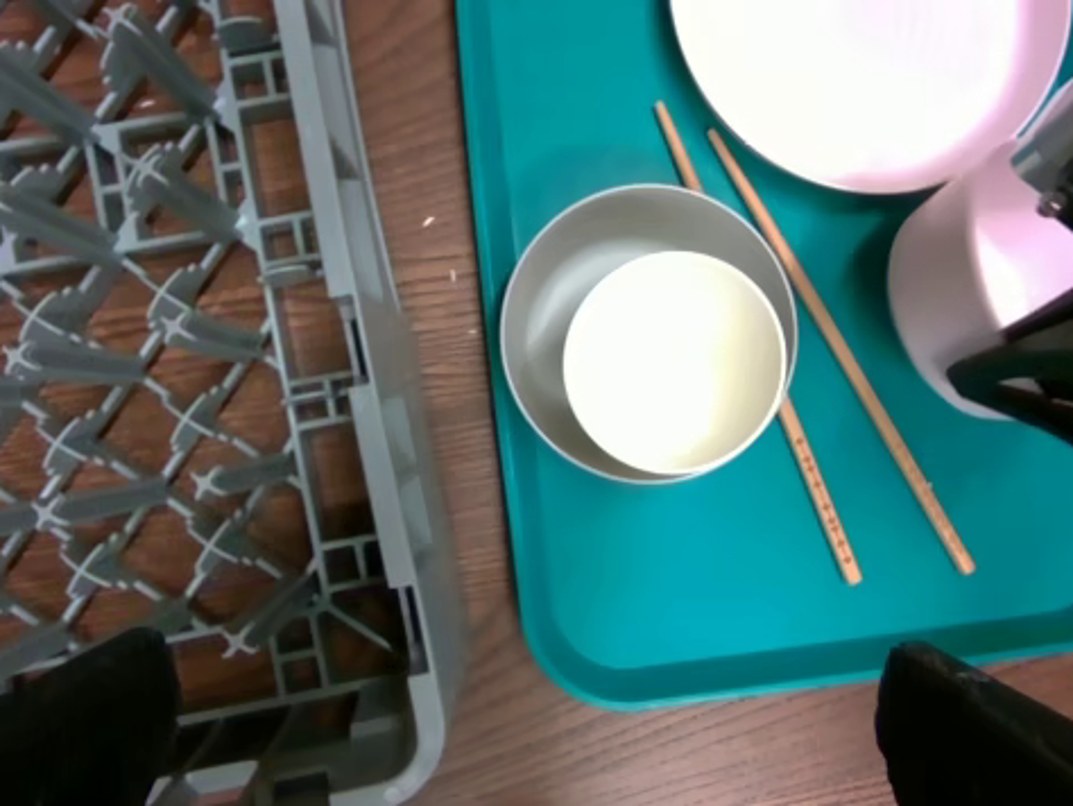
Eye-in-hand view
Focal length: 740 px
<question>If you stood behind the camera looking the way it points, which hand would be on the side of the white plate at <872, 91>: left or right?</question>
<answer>Right</answer>
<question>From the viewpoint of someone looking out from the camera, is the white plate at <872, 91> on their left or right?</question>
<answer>Right</answer>
